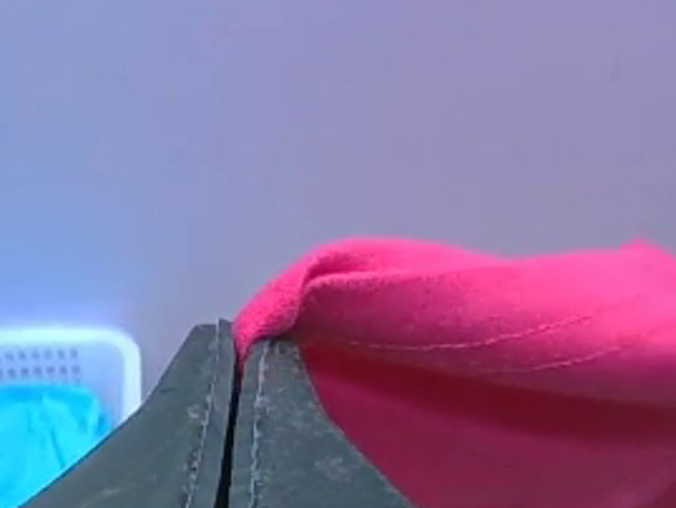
Check which of pixel (408, 152) and pixel (511, 383) is farther from the camera. Tell me briefly.
Answer:
Pixel (408, 152) is deeper.
Tell me if pixel (511, 61) is nearer to the camera than 0.3 m.
Answer:
no
depth of pixel (596, 232) relative to pixel (164, 59), how much more
Tell me briefly.
Answer:
Around 0.141 m, I think.
Range to pixel (355, 398)? Tell me briefly.
Answer:
0.147 m.
What is the depth value of pixel (403, 116)? Tell me briefly.
Answer:
Around 0.711 m.
From pixel (511, 383), how far is pixel (596, 232)? Tell me briefly.
Answer:
About 0.678 m apart.
Distance of pixel (355, 398) relative to pixel (164, 59)? Tell me briefly.
Answer:
Somewhere around 0.547 m.
